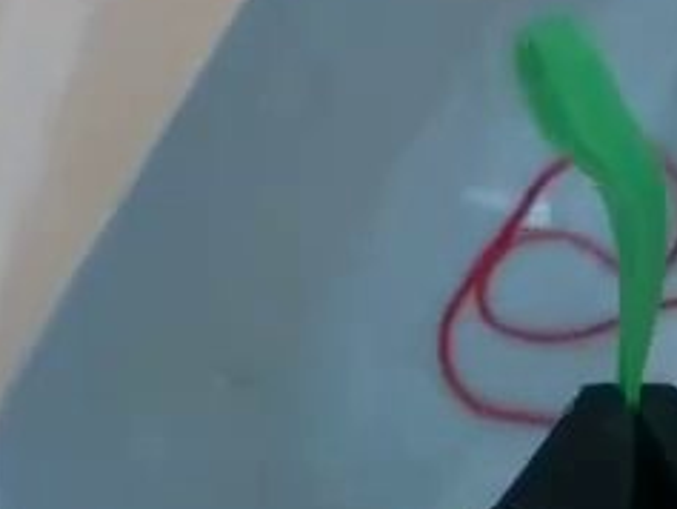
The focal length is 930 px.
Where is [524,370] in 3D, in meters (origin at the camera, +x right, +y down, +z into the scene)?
(0.046, 0.028, 0.223)

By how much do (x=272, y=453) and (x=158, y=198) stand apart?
0.285 feet

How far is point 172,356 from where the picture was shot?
21.9cm

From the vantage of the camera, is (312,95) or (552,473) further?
(312,95)

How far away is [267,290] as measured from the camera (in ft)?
0.77

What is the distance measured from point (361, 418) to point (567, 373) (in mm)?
56

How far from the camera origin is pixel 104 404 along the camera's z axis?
0.678 feet

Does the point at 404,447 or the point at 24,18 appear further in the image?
the point at 24,18

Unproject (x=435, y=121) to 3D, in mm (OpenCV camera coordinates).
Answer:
(26, -34, 240)

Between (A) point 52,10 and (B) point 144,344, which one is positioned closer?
(B) point 144,344

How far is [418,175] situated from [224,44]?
0.08 meters

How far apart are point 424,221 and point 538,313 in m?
0.04

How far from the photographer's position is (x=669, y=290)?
0.682 feet

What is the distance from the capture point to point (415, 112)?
23.9 cm

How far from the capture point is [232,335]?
23.5 centimetres

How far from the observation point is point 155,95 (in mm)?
283

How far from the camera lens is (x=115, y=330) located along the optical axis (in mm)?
200

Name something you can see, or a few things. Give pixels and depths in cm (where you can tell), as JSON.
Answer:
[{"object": "bin", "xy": [189, 387], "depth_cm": 23.0}, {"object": "red rubber band", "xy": [572, 313]}, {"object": "green rubber band", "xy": [601, 158]}]
